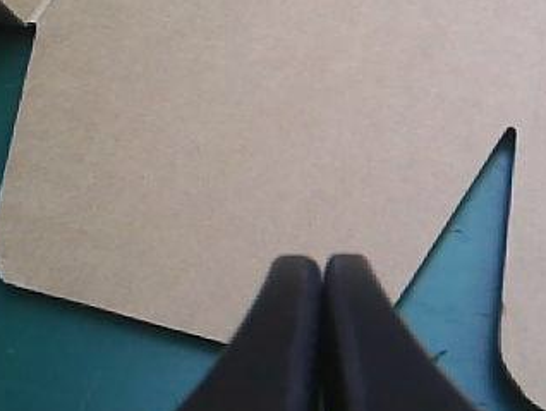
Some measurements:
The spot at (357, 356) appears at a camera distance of 9.2cm.
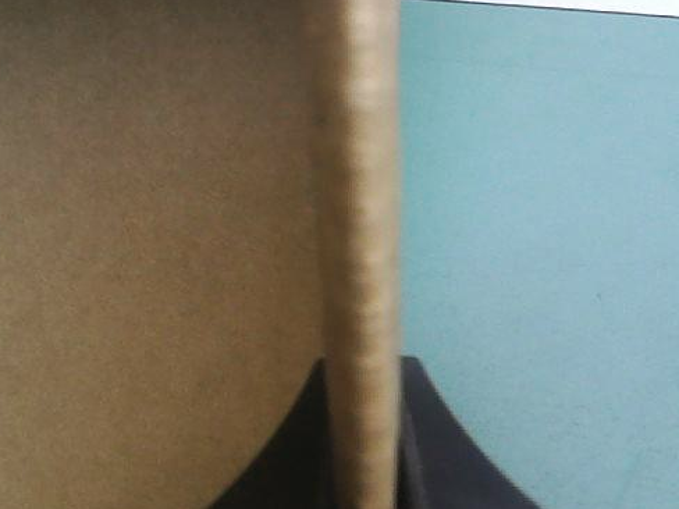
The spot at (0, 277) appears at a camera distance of 18.1cm.
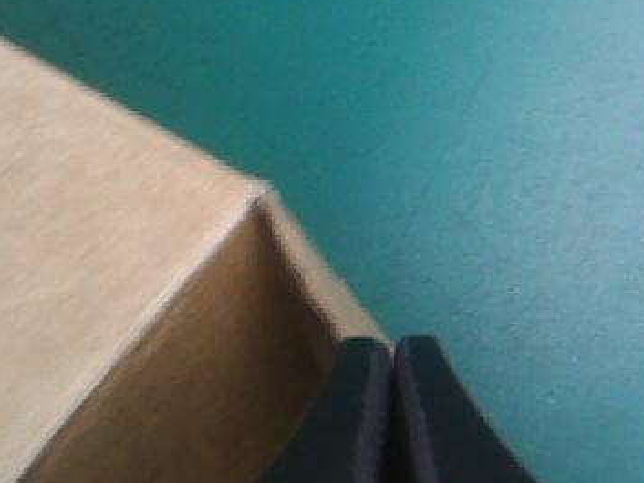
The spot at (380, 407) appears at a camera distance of 10.1cm.
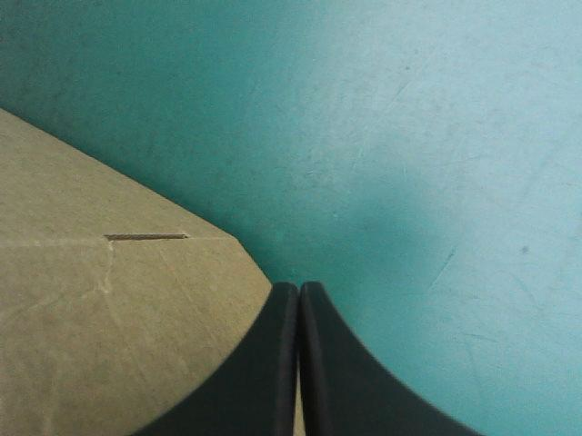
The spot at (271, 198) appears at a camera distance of 26.8cm.
